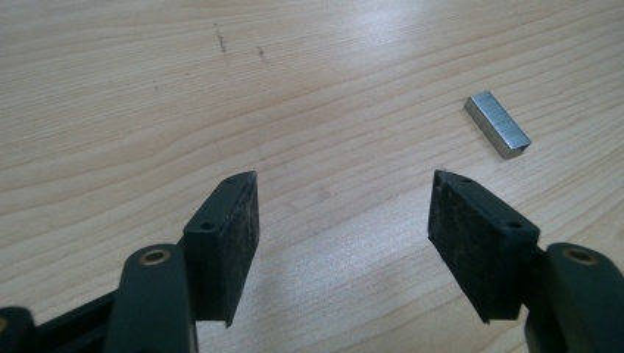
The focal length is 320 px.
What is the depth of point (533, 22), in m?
0.209
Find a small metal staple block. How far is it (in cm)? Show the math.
Position in the image: (504, 133)
Endpoints: (472, 95), (520, 153)
Span in the image = sqrt((520 - 472)**2 + (153 - 95)**2) = 75 px
Physical span ~ 3.8 cm
Distance = focal length * physical span / span in the image = 320 * 3.8 / 75 = 16.2 cm
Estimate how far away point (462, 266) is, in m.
0.082
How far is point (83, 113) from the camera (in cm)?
16.8
